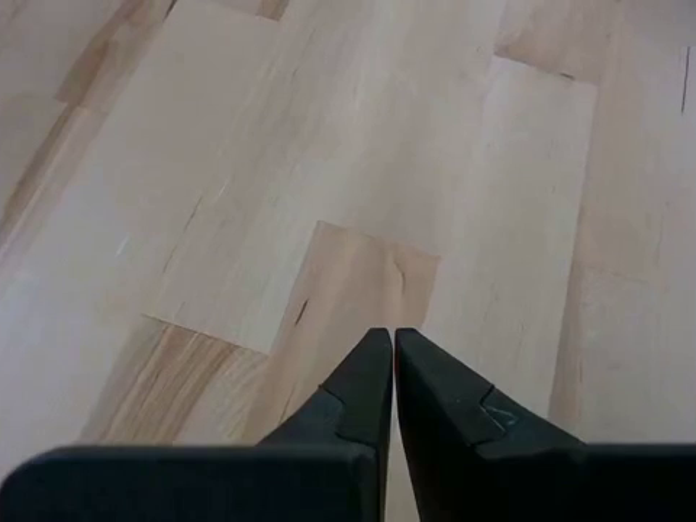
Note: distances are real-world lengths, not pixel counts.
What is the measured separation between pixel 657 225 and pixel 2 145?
0.780 ft

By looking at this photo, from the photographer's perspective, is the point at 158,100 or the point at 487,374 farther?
the point at 158,100

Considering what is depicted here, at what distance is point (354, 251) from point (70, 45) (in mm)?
141

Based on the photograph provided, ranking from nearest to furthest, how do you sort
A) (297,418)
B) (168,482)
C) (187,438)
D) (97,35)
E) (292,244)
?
(168,482)
(297,418)
(187,438)
(292,244)
(97,35)

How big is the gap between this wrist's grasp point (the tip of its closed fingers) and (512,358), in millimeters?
59

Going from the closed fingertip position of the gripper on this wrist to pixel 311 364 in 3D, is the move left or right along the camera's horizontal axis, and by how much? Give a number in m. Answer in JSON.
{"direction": "left", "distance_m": 0.022}

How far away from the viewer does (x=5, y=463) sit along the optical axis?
0.438 ft

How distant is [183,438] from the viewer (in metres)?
0.137

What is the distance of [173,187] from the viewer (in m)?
0.165

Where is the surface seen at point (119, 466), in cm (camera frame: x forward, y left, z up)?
(3.4, 1.7, -1.5)

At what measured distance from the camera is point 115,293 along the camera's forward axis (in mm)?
151

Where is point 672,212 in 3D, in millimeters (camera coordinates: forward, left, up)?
(169, -118, 18)

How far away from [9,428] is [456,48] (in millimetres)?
205

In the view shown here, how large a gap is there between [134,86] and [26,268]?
0.255 ft

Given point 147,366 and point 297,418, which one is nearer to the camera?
point 297,418

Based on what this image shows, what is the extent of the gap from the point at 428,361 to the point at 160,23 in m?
0.180

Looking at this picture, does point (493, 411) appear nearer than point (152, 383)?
Yes

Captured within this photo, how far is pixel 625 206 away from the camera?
0.169 m

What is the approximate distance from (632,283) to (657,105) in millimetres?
79

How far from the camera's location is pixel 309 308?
152 mm

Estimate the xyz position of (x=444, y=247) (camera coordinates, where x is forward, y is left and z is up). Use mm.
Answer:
(161, -33, 5)

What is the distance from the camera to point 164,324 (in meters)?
0.149

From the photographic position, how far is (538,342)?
0.151 m

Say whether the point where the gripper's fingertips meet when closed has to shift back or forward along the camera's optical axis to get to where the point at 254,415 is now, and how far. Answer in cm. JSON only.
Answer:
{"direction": "forward", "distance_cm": 3.1}

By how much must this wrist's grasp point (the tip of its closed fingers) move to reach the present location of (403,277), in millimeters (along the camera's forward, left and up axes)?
(48, -8, 15)

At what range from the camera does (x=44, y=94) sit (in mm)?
176

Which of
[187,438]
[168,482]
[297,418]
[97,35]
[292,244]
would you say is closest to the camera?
[168,482]
